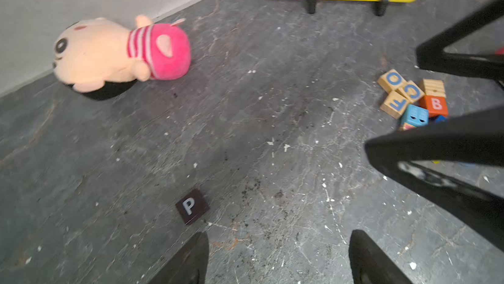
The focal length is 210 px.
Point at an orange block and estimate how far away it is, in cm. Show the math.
Pixel: (433, 103)
Edges: (421, 106), (446, 105)
Size in pixels = √((446 - 421)² + (106 - 105)²) = 25 px
Actual size ≈ 3.6 cm
Distance = focal length · actual size / size in pixels = 210 · 3.6 / 25 = 30.2 cm
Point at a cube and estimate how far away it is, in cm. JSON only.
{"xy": [414, 117], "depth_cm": 30.1}
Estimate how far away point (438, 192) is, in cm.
7.8
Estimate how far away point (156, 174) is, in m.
0.290
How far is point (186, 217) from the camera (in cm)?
25.4
